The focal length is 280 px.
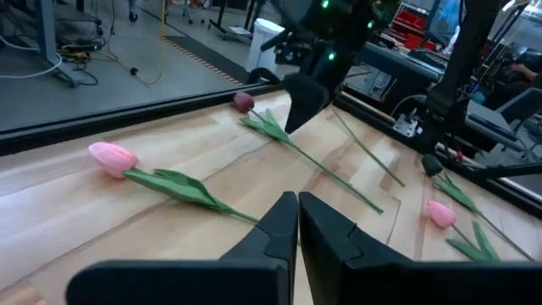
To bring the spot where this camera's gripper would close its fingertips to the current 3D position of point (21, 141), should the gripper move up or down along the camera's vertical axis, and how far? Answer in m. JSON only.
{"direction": "up", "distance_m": 0.032}

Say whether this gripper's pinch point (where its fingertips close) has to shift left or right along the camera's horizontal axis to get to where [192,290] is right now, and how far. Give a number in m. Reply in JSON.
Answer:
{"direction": "left", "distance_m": 0.021}

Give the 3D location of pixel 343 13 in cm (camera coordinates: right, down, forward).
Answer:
(8.8, -17.7, 34.1)

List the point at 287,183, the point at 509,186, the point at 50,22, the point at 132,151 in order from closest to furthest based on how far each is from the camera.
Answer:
the point at 132,151, the point at 287,183, the point at 509,186, the point at 50,22

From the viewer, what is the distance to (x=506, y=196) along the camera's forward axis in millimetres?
614

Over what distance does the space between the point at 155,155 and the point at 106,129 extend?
7.2 centimetres

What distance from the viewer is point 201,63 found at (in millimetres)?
3078

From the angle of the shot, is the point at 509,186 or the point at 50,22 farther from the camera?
the point at 50,22

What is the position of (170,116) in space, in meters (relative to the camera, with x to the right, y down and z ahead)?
(-0.160, -0.060, 0.425)

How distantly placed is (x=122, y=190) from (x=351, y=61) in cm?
33.2

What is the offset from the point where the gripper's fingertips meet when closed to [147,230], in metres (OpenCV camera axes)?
(-0.126, 0.050, 0.143)

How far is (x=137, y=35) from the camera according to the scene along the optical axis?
122.81 inches

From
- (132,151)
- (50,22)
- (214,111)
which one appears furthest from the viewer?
(50,22)

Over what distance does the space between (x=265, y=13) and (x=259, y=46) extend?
2.179 metres

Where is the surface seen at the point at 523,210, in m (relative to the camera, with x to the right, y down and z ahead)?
(0.557, 0.123, 0.604)

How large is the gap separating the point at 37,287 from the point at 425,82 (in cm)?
107.5

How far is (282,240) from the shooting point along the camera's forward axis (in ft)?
0.217

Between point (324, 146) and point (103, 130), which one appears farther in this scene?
point (324, 146)

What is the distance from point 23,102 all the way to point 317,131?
1862mm

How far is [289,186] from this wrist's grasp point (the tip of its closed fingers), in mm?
272

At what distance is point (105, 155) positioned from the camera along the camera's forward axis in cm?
27.3

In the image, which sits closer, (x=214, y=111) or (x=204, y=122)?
(x=204, y=122)

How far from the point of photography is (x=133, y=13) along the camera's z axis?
135.90 inches

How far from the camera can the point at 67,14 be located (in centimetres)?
256.1

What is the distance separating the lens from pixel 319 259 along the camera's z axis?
74 mm

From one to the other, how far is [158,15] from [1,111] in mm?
3233

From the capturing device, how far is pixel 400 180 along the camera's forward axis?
518 millimetres
